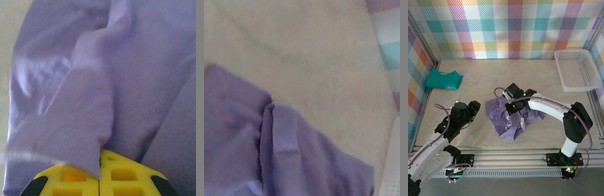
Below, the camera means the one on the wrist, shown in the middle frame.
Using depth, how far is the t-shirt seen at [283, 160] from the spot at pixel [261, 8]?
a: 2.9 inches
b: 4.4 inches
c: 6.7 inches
c
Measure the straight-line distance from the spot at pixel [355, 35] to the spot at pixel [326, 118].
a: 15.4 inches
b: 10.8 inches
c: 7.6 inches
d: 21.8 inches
c
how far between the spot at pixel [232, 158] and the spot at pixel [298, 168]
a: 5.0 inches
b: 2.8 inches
b
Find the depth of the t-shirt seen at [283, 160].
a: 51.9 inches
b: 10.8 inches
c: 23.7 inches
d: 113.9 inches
b
